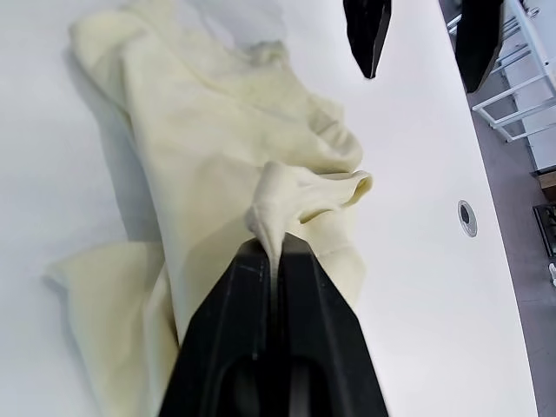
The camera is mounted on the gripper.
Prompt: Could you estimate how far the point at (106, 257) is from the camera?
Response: 12.8 centimetres.

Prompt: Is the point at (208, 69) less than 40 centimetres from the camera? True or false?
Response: True.

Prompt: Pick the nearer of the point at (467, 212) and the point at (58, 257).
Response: The point at (58, 257).

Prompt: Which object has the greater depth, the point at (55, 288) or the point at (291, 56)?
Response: The point at (291, 56).

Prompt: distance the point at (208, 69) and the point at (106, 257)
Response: 14.2 centimetres.

